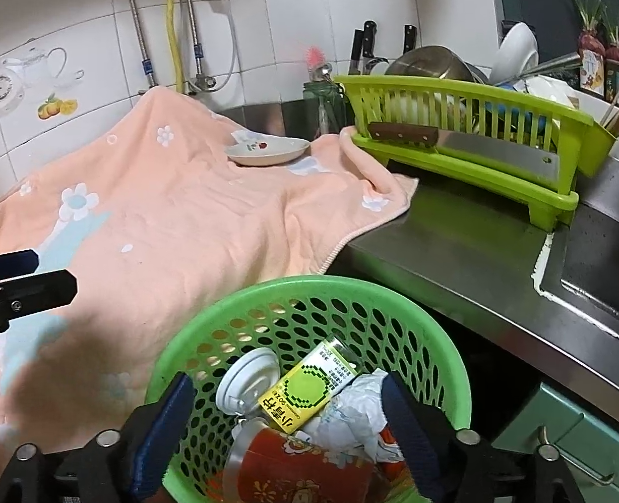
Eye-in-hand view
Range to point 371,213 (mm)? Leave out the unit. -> 383
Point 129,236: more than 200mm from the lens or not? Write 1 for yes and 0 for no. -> 1
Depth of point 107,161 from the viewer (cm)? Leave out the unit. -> 57.6
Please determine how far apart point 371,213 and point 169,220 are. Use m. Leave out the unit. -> 0.287
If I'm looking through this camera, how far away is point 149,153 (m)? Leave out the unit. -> 0.596
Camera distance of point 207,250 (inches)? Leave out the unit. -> 13.2
